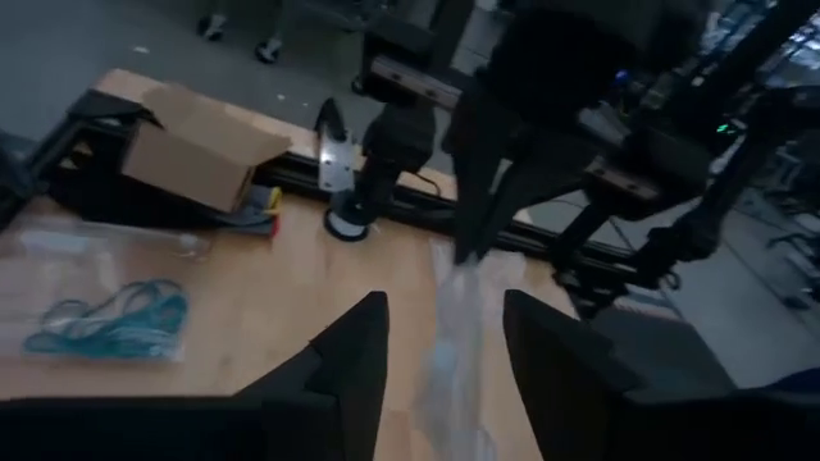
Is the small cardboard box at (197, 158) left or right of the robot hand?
left

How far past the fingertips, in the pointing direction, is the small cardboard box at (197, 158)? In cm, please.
29.3 cm

